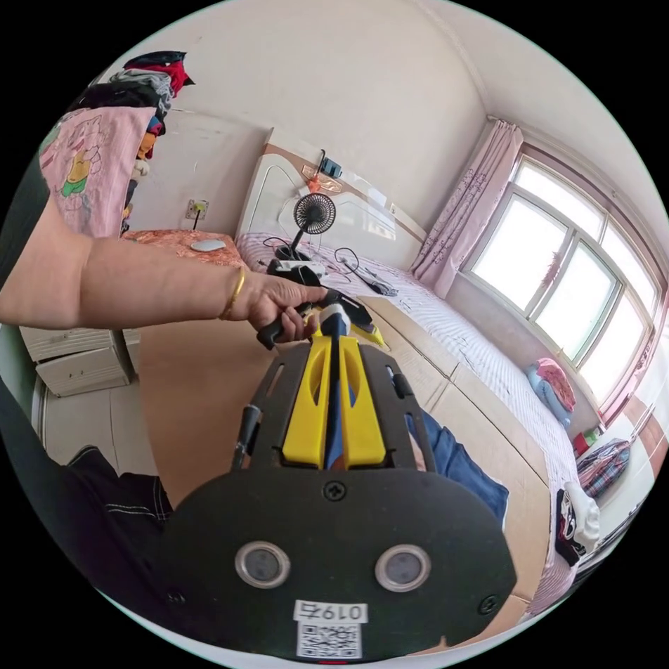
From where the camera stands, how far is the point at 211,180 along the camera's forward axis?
125.8 cm

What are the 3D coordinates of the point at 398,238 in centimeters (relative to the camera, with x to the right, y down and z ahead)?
(109.4, -164.6, 307.8)

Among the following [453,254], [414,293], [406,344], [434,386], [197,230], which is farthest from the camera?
[453,254]

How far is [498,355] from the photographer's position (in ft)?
7.95

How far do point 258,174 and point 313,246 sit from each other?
2.911ft

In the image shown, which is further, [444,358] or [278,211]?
[278,211]

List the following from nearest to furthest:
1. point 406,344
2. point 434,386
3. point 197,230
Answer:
1. point 434,386
2. point 406,344
3. point 197,230

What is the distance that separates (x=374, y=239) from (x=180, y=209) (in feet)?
8.11

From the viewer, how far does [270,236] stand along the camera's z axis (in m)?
1.61

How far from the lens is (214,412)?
1.303 ft

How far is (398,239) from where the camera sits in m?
3.09

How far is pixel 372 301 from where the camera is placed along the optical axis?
4.780ft

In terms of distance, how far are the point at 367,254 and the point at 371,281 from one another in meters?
1.11

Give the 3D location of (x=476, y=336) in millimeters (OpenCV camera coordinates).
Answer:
(2232, 10, 2642)

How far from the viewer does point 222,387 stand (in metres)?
0.46

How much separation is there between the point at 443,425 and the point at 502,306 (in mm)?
3667

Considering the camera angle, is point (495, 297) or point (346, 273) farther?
point (495, 297)

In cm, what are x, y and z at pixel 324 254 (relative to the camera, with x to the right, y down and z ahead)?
(-10.6, -83.3, 196.1)

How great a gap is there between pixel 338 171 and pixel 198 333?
6.898 feet

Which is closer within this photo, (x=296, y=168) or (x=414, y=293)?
(x=296, y=168)

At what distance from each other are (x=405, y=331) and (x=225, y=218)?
74.40 inches

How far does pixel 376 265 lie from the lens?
2.74 m

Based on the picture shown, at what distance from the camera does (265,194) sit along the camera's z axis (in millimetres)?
1463
